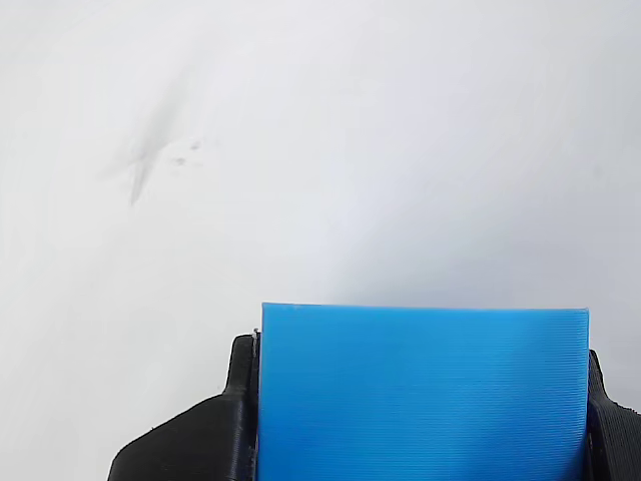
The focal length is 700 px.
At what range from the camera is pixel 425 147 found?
17.4cm

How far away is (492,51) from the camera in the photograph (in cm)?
17.4
